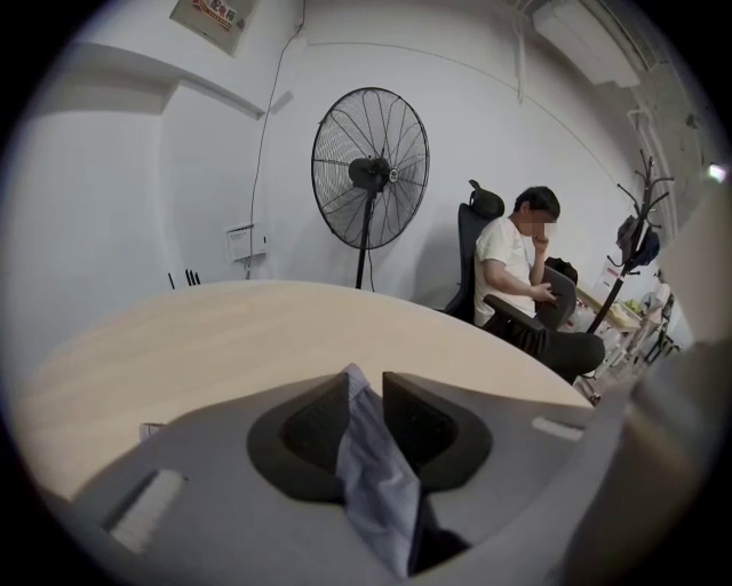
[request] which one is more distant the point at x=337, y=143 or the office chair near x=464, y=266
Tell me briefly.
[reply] The farther one is the office chair near x=464, y=266.
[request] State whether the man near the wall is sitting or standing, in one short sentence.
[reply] The man is sitting.
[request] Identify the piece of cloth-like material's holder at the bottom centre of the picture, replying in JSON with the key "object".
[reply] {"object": "gripper"}
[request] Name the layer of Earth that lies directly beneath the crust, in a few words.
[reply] The mantle
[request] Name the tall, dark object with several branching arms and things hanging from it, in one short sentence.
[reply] It is a coat rack.
